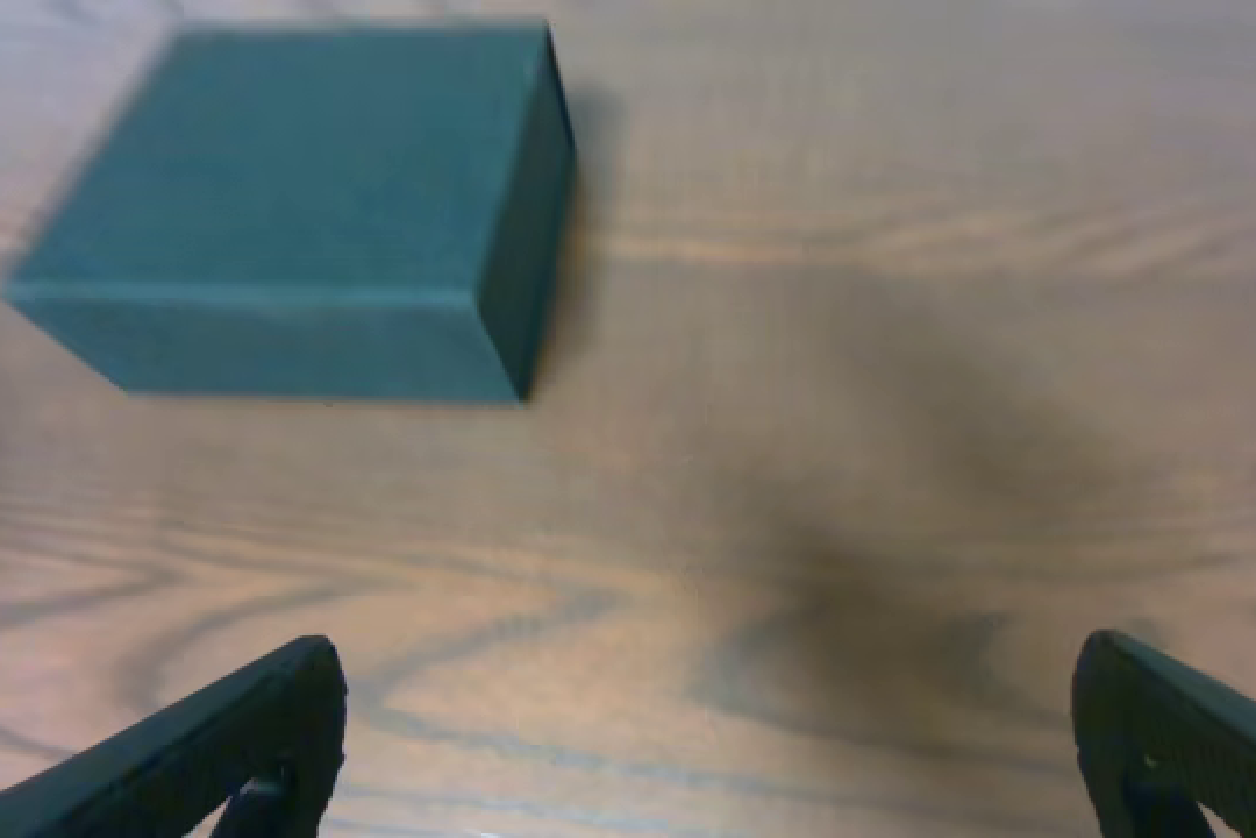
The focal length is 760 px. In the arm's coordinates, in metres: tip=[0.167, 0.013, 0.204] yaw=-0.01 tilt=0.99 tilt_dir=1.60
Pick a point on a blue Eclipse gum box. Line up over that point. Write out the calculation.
Blue Eclipse gum box: at (298, 240)
Where the gripper would land: (729, 816)
Offset right in the picture ≈ -0.170 m
Offset up in the picture ≈ 0.199 m
Picture right, in the arm's axes = (cos(yaw), sin(yaw)) = (cos(-0.01), sin(-0.01)) = (1.000, -0.010)
Picture up, in the arm's axes = (-sin(yaw), cos(yaw)) = (0.010, 1.000)
Move = offset right * picture right + offset up * picture up = -0.170 * (1.000, -0.010) + 0.199 * (0.010, 1.000) = (-0.168, 0.201) m
Goal = tip + move = (0.167, 0.013) + (-0.168, 0.201) = (-0.001, 0.214) m
Length of the move = sqrt((-0.168)^2 + 0.201^2) = 0.262 m
Lined up to begin with (within 0.02 m)? 0.262 >= 0.02, so no
